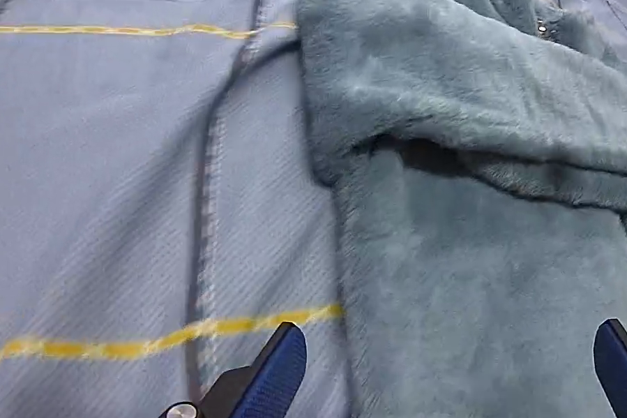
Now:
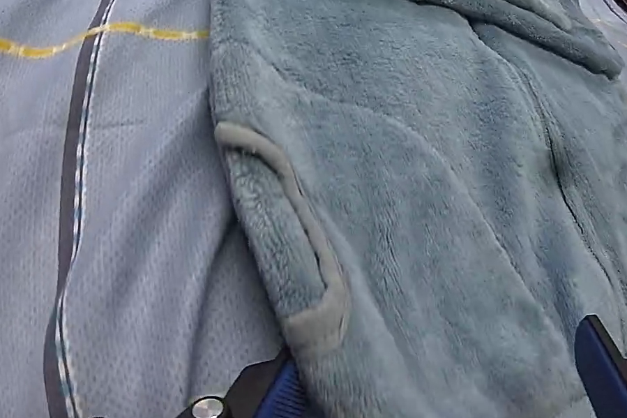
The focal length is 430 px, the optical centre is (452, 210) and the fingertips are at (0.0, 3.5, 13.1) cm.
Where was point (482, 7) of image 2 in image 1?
out of view
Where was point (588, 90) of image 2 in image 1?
out of view
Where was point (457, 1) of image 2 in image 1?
[614, 199]
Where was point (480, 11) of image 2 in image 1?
out of view
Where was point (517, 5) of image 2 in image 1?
out of view
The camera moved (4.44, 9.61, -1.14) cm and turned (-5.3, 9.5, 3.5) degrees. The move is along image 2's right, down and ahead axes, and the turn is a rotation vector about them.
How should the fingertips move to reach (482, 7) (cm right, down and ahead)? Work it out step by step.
In image 1: out of view, so can't triangulate
Depth by eye ≈ 25.1 cm
Right of the camera ≈ 1.9 cm
Down from the camera ≈ -12.9 cm
Offset = (right, down, depth) − fingertips = (1.9, -12.9, 25.1) − (0.0, 3.5, 13.1) = (1.9, -16.4, 12.0) cm
Is that point where the fingertips would close? no
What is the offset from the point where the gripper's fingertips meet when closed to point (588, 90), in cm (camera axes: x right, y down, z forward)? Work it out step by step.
In image 1: out of view, so can't triangulate
Depth by eye ≈ 29.4 cm
Right of the camera ≈ 10.0 cm
Down from the camera ≈ -8.7 cm
Offset = (right, down, depth) − fingertips = (10.0, -8.7, 29.4) − (0.0, 3.5, 13.1) = (10.0, -12.2, 16.3) cm
Is that point where the fingertips would close? no
